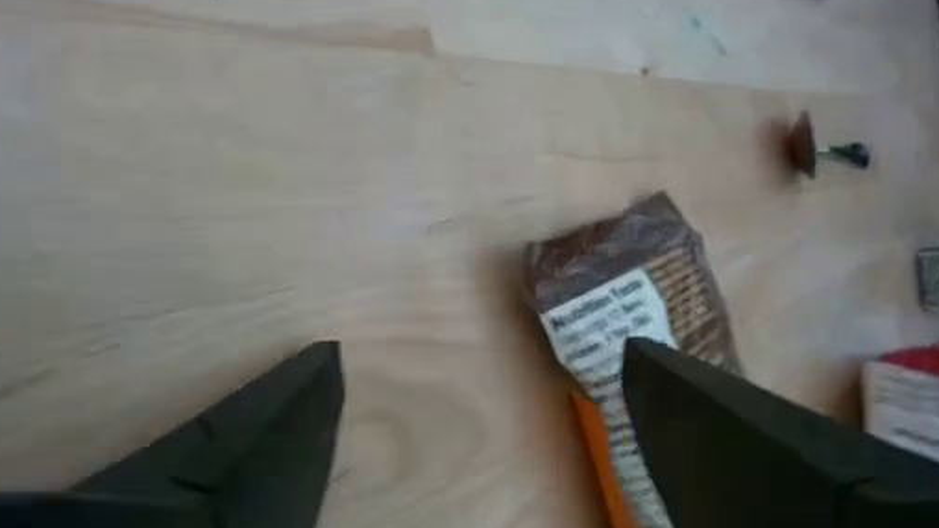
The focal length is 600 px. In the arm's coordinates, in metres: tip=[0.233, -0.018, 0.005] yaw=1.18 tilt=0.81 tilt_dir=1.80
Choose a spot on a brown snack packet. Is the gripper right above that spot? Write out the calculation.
Brown snack packet: pixel (612, 307)
Spot straight below the gripper: (421, 353)
Error right in the image ≈ 0.045 m
Error up in the image ≈ 0.009 m
Image right, in the arm's axes = (cos(yaw), sin(yaw)) = (cos(1.18), sin(1.18)) = (0.381, 0.925)
Image up, in the arm's axes = (-sin(yaw), cos(yaw)) = (-0.925, 0.381)
Move = error right × image right + error up × image up = 0.045 × (0.381, 0.925) + 0.009 × (-0.925, 0.381) = (0.009, 0.045) m
New position = tip + move = (0.233, -0.018) + (0.009, 0.045) = (0.242, 0.027) m
Distance to move = √(0.009² + 0.045²) = 0.046 m
Lined up (within 0.02 m)? 0.046 ≥ 0.02, so no
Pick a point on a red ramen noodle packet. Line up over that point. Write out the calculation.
Red ramen noodle packet: pixel (938, 412)
Spot straight below the gripper: (421, 353)
Error right in the image ≈ 0.206 m
Error up in the image ≈ -0.031 m
Image right, in the arm's axes = (cos(yaw), sin(yaw)) = (cos(1.18), sin(1.18)) = (0.381, 0.925)
Image up, in the arm's axes = (-sin(yaw), cos(yaw)) = (-0.925, 0.381)
Move = error right × image right + error up × image up = 0.206 × (0.381, 0.925) + (-0.031) × (-0.925, 0.381) = (0.107, 0.179) m
New position = tip + move = (0.233, -0.018) + (0.107, 0.179) = (0.340, 0.161) m
Distance to move = √(0.107² + 0.179²) = 0.209 m
Already lined up (within 0.02 m)? 0.209 ≥ 0.02, so no
